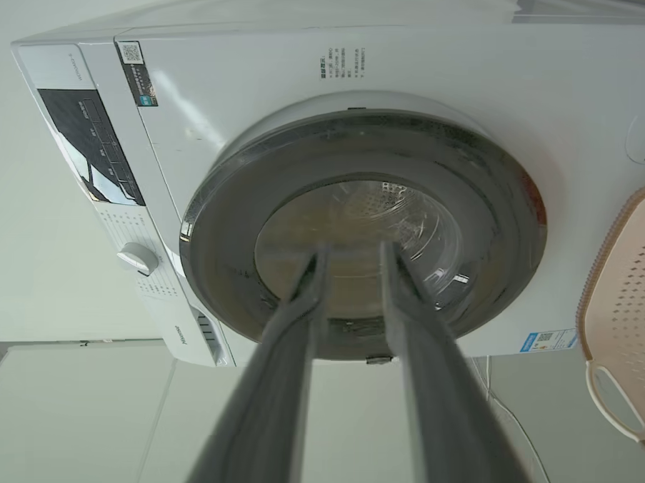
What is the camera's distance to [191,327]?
2.172 ft

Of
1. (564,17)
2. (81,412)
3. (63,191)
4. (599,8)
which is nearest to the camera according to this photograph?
(564,17)

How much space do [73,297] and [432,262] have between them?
1701mm

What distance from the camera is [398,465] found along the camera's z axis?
1195 millimetres

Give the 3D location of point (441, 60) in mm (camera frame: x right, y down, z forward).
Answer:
(125, -194, 363)

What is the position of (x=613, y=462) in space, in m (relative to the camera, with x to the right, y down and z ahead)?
(0.575, 0.442, 0.650)

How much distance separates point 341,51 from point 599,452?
2.987 ft

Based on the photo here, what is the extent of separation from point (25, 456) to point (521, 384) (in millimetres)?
1846

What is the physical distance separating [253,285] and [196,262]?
0.104m

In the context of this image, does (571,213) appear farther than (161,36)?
Yes

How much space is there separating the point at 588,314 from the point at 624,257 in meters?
0.105

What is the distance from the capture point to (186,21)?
0.413 metres

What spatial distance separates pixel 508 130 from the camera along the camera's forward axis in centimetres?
41.0

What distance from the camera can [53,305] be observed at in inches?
67.14

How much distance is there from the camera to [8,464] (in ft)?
4.656

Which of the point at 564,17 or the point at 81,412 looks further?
the point at 81,412

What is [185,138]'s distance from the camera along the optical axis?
0.428 meters

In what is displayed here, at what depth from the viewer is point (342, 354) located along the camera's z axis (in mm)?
660

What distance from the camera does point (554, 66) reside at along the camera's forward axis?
0.364 meters

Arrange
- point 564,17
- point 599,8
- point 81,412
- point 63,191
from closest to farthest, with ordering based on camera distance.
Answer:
point 564,17, point 599,8, point 63,191, point 81,412

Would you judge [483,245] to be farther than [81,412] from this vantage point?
No

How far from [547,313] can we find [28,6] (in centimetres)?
141.3

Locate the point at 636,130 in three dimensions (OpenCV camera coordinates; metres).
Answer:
(0.396, -0.140, 0.407)
